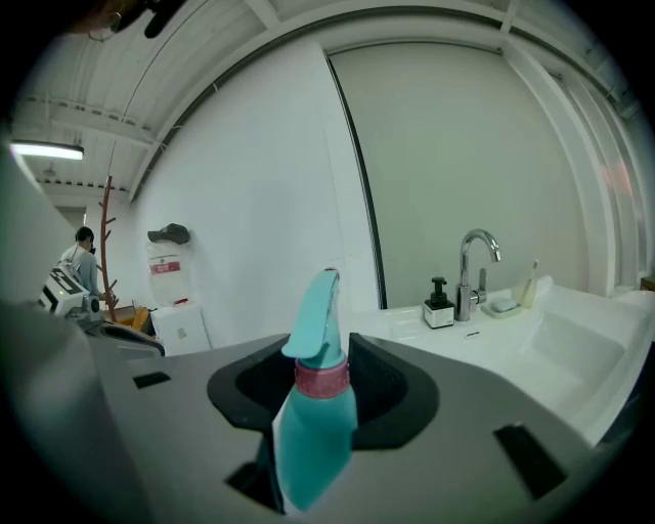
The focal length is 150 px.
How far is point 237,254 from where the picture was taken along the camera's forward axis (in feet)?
2.228

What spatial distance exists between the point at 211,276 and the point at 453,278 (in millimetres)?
1216

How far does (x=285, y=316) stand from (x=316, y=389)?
592mm

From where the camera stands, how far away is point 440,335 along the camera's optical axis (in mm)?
346

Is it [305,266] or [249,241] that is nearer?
[305,266]

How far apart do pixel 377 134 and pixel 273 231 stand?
0.659m

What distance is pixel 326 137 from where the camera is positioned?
20.52 inches

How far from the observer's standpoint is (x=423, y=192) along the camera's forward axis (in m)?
0.562

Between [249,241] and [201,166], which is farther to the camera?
[201,166]

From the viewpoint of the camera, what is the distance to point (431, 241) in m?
0.565

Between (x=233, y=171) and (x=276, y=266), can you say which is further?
(x=233, y=171)

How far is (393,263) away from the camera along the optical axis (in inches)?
24.19

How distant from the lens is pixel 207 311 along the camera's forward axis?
80.1 cm

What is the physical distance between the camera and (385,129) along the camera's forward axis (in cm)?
58.2

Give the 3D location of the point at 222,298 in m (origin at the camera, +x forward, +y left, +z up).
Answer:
(0.739, 0.577, -0.213)

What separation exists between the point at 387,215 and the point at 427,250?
22.0 cm

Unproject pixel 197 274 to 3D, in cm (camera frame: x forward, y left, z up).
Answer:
(81.4, 83.8, -9.8)
